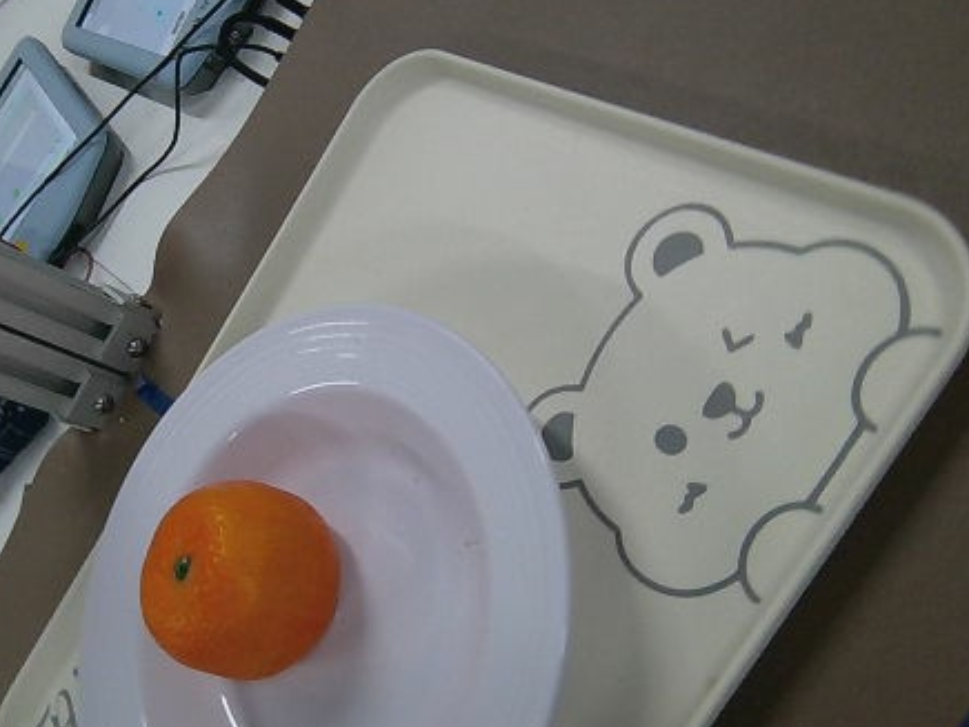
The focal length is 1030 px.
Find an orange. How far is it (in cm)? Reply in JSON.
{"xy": [241, 559], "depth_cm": 34.7}
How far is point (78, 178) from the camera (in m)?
0.77
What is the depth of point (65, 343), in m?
0.48
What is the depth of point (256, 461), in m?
0.41
